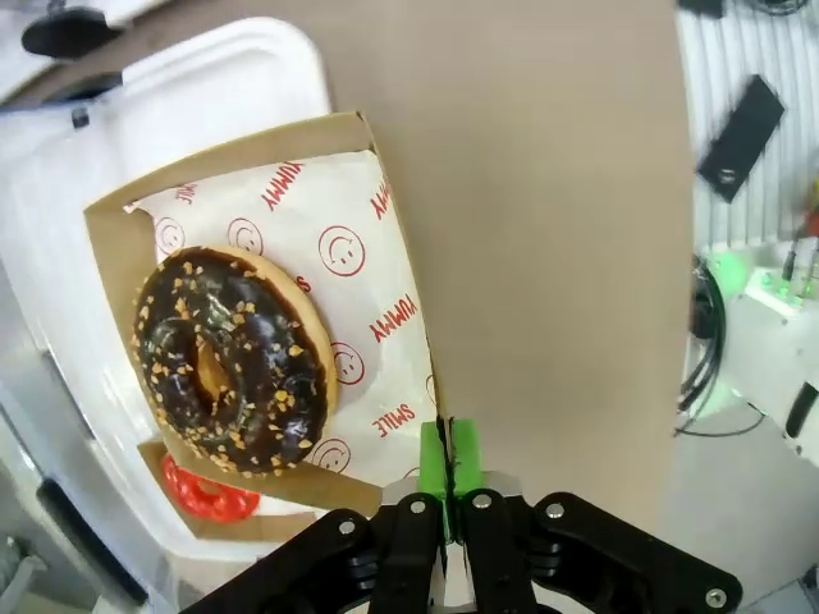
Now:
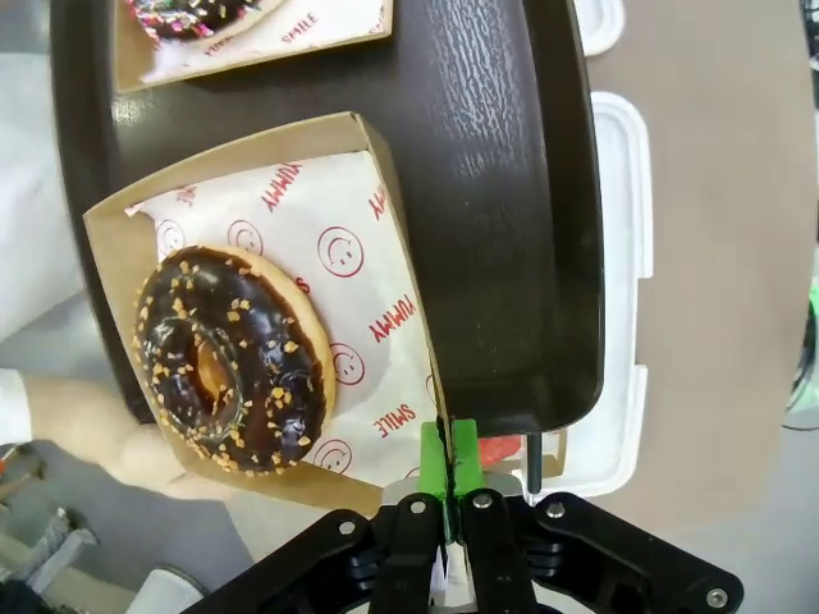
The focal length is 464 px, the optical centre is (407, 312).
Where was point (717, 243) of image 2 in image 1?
[495, 212]
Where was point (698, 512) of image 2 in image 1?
hidden
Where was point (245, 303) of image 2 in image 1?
moved
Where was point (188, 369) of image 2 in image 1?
moved
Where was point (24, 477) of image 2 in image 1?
out of view
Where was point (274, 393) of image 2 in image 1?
moved
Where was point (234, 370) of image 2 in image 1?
moved
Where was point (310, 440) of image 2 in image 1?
moved
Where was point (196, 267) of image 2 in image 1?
moved
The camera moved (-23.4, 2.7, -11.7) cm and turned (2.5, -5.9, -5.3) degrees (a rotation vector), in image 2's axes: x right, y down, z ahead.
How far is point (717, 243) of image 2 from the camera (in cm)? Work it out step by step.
Same point in image 1: (495, 212)
Lens distortion: too large to triangulate
Depth ≈ 41.3 cm
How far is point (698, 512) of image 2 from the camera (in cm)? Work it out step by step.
Same point in image 1: hidden, so can't triangulate
Depth ≈ 54.3 cm
